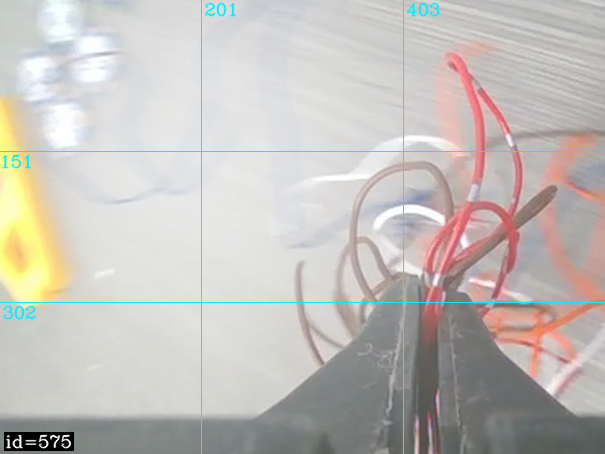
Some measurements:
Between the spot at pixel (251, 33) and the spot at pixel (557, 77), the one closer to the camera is the spot at pixel (557, 77).
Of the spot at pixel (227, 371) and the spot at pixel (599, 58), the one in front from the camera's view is the spot at pixel (599, 58).
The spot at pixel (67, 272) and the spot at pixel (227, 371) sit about 148 millimeters from each other.
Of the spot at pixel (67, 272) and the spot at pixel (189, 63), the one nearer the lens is the spot at pixel (189, 63).
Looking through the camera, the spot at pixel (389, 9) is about 293 millimeters away.
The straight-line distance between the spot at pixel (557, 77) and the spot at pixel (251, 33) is 161 millimeters.
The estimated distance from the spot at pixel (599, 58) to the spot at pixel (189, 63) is 220 millimeters.
